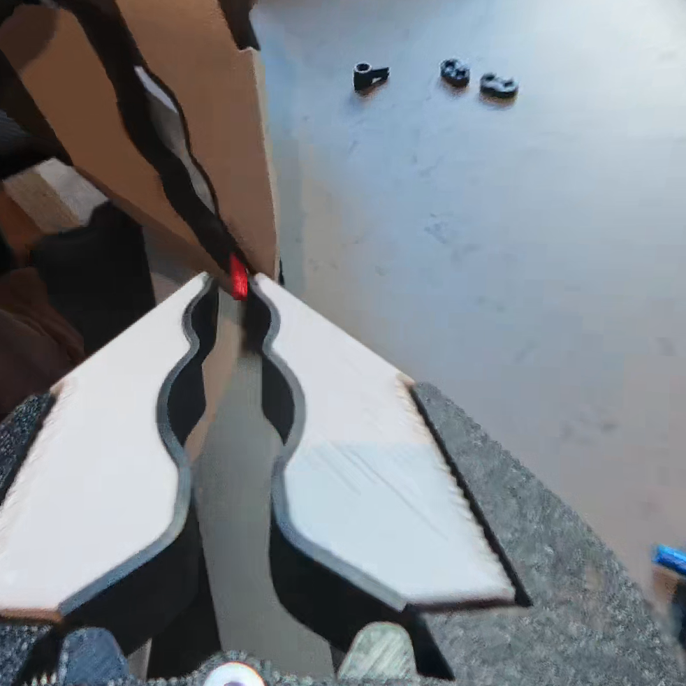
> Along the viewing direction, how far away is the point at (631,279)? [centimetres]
19.0 centimetres
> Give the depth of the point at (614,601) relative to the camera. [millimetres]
71 millimetres
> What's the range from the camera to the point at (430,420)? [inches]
3.7 inches
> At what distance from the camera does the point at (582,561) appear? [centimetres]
7.6 centimetres
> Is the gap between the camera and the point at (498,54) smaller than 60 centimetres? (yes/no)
Yes
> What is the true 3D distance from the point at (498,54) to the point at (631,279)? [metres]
0.120 metres
